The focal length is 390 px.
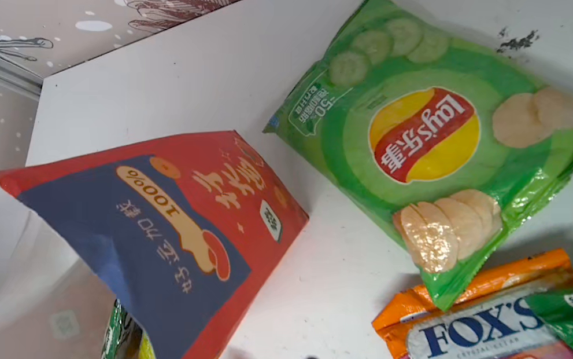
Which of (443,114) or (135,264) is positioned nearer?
(135,264)

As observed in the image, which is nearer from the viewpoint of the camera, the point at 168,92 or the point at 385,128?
the point at 385,128

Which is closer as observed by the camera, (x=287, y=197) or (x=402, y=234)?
(x=402, y=234)

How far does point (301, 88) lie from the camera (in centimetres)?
38.3

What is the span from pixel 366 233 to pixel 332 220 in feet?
0.109

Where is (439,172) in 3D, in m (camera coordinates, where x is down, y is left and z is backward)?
(-0.006, -0.108, -0.310)

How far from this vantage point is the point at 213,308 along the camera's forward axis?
0.201 m

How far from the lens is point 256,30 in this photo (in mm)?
483

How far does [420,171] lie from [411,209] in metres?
0.029

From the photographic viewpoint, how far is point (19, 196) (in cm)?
15.6

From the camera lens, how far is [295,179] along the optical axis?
413mm

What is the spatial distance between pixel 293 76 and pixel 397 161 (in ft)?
0.566

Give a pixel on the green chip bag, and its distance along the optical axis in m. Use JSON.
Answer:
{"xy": [437, 131], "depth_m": 0.322}

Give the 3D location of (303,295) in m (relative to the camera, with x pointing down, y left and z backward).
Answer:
(0.100, -0.013, -0.382)

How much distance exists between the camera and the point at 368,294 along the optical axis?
35.8 cm

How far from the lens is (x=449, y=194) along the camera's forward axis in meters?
0.303

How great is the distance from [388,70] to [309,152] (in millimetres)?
96

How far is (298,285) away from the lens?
38.6 centimetres
